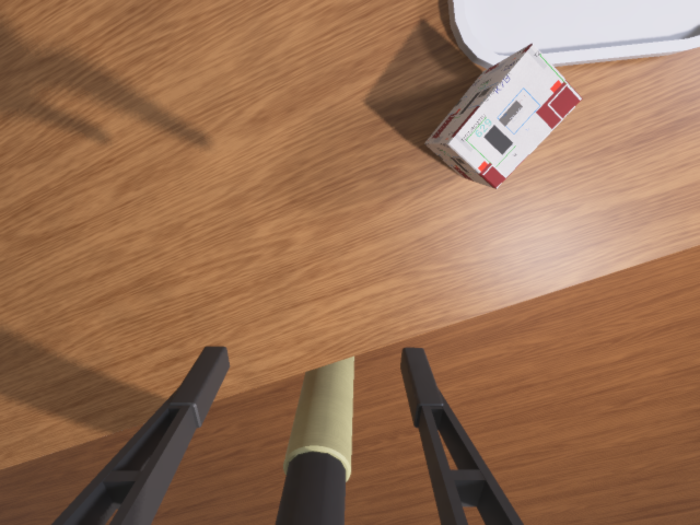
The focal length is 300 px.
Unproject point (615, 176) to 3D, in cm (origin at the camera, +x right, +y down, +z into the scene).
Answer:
(23.7, -7.7, 27.0)

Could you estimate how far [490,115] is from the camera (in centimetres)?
18.8

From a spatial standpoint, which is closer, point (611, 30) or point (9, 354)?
point (611, 30)

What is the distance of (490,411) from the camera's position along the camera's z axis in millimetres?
1573

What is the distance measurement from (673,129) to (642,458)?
7.484 ft

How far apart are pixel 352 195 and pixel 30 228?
1.079 ft

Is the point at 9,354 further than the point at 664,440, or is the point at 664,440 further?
the point at 664,440

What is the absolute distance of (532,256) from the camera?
300 mm

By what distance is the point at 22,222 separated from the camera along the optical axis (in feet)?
1.00

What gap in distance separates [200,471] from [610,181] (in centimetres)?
234.2

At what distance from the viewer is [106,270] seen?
32.1 centimetres

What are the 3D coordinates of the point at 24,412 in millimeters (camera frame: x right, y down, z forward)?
(-435, 201, 403)

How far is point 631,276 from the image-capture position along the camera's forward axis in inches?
50.09

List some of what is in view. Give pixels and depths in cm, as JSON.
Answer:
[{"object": "box", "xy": [503, 117], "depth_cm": 18.8}]

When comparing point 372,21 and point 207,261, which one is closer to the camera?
point 372,21

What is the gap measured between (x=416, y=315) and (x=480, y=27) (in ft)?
0.85

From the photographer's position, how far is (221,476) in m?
1.83

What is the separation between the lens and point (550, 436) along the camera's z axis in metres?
1.62
